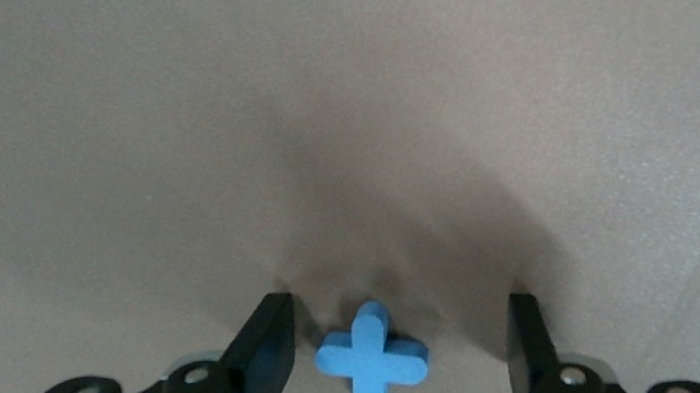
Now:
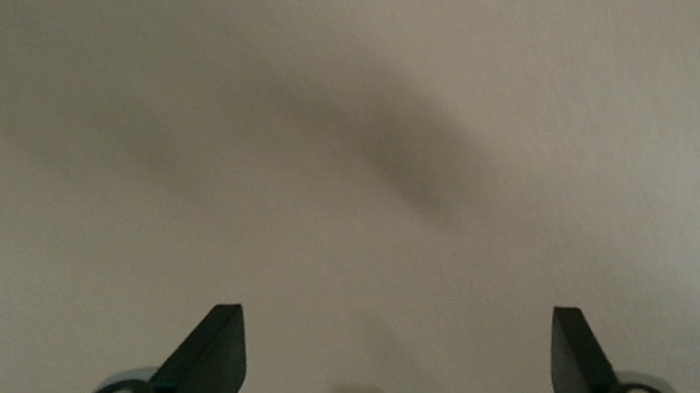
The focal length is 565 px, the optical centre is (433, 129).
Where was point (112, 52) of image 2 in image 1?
out of view
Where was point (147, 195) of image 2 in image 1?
out of view
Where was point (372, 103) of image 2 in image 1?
[158, 15]
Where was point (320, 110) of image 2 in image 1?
[85, 24]
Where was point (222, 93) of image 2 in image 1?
out of view
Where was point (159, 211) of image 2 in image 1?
out of view
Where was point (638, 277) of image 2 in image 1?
[548, 286]
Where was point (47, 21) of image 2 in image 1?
out of view
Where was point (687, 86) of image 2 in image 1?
out of view
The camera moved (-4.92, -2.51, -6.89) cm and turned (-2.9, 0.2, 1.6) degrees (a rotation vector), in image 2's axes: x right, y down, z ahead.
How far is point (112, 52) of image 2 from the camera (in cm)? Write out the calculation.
Same point in image 1: out of view, so can't triangulate
Depth by eye ~ 21.1 cm
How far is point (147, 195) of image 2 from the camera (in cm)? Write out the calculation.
Same point in image 1: out of view, so can't triangulate
Depth by eye ~ 22.1 cm
